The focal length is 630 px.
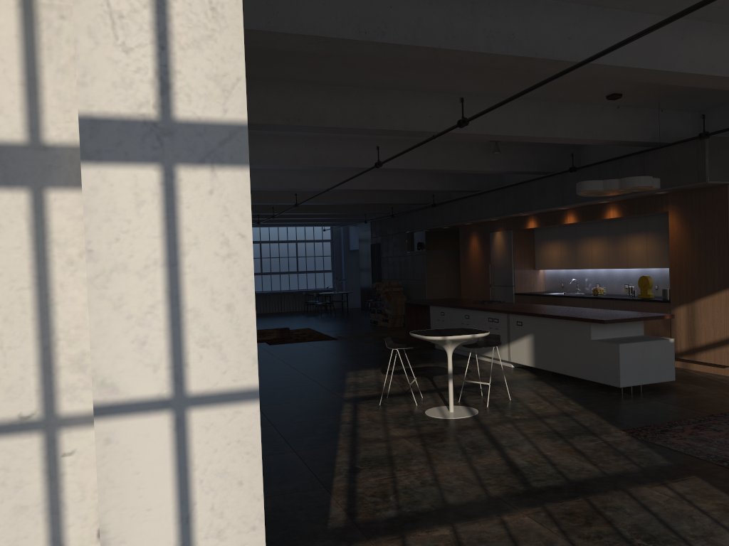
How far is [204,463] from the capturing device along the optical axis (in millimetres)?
1640

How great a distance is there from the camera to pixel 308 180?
13505 millimetres

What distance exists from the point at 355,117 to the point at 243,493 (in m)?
6.67

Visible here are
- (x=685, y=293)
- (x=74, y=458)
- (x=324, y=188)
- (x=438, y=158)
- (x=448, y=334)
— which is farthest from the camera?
(x=324, y=188)

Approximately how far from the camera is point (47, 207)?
1618 millimetres

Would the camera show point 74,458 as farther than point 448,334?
No

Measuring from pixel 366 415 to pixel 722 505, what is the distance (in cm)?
397

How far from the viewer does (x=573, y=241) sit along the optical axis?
12.8 meters

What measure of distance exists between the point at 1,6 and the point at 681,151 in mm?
8963

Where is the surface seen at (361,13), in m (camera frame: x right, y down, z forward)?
(-0.23, -2.08, 4.79)

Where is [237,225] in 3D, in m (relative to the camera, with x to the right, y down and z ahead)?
(-0.41, -0.16, 1.66)

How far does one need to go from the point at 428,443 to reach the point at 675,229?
5.83 m

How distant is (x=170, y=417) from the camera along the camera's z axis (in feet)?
5.27

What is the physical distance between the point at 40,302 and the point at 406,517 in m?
3.29

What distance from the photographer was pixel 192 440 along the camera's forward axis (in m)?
1.63

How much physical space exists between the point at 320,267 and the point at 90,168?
25785 millimetres

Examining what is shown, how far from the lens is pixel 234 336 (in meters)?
1.66

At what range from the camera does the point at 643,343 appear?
26.4ft

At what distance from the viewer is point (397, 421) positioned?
7.02 m

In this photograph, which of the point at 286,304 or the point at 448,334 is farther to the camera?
the point at 286,304

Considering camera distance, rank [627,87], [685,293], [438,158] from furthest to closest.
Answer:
[438,158]
[685,293]
[627,87]

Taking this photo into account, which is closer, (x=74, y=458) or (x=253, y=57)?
(x=74, y=458)

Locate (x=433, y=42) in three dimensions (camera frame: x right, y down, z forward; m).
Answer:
(0.33, -1.95, 5.01)
